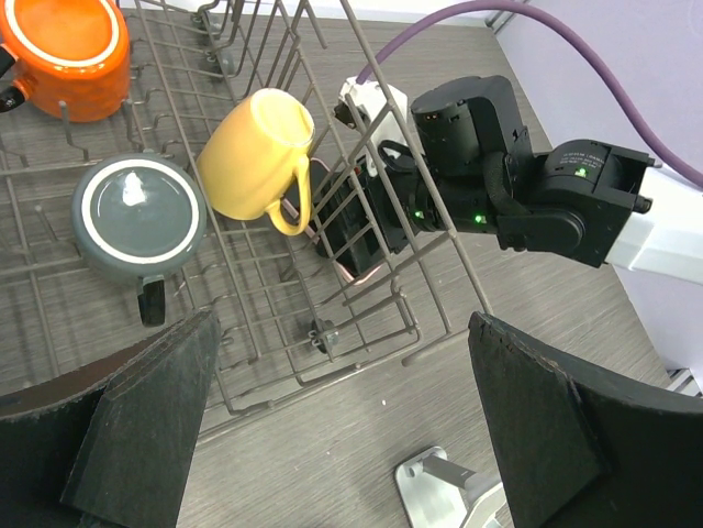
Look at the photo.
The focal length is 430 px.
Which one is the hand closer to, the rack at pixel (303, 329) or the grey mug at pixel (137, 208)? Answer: grey mug
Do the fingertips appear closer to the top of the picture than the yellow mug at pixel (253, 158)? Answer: no
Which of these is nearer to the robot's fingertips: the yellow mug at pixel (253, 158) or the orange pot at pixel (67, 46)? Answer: yellow mug
